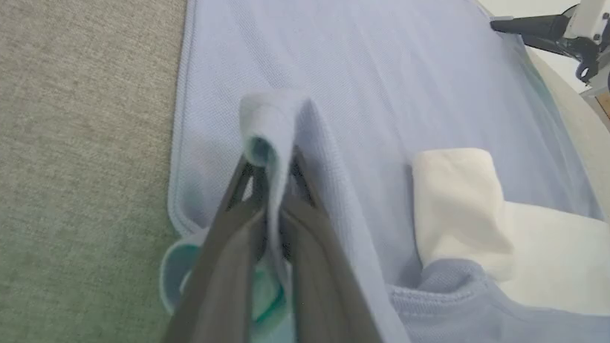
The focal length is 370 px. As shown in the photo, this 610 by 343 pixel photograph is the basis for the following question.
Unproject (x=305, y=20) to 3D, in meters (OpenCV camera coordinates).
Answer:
(0.000, -0.082, 0.191)

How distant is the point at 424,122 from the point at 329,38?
0.267ft

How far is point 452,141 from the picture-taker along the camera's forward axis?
0.246 meters

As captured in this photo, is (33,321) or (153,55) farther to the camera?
(153,55)

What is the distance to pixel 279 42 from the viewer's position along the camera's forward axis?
17.3 centimetres

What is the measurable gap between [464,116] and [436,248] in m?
0.127

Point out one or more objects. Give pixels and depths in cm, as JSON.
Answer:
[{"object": "fabric", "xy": [322, 23], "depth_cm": 19.9}]

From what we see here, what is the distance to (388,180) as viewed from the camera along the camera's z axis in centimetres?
19.2

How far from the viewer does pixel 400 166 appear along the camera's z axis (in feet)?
0.663

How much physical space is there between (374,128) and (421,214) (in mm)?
49

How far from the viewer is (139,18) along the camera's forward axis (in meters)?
0.132

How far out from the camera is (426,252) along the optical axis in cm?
18.6

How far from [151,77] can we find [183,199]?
48 millimetres

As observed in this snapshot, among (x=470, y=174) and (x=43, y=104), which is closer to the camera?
(x=43, y=104)

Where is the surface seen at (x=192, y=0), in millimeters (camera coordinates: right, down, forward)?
(-50, -76, 149)

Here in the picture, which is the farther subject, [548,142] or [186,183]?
[548,142]

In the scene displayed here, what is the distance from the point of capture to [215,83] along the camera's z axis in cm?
14.6

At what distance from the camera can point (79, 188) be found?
0.109 metres
